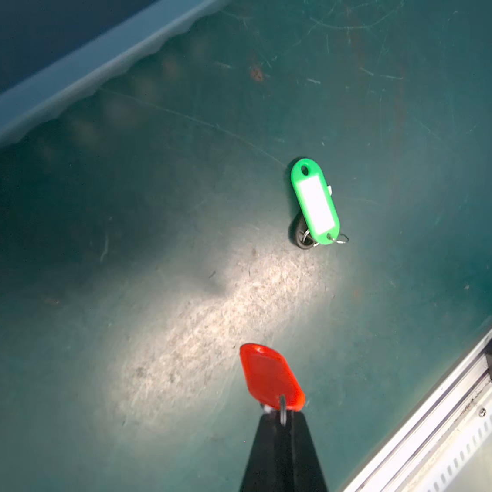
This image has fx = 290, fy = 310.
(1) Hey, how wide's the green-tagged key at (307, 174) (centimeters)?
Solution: 1.9 cm
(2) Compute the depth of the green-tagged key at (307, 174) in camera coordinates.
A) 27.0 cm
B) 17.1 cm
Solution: B
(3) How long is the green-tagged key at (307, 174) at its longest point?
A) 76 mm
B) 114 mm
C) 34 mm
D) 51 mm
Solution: D
